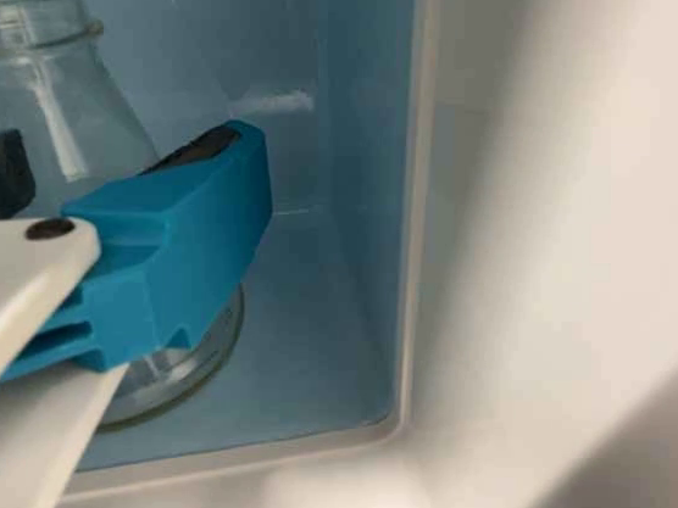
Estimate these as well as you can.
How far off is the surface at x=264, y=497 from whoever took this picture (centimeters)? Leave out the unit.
14.6
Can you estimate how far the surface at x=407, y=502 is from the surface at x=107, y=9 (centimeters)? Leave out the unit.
19.9
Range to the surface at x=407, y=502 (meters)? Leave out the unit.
0.142
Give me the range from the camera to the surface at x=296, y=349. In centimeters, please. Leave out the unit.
18.4
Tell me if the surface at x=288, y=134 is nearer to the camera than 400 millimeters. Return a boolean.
true
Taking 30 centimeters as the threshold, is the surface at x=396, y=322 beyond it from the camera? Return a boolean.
false
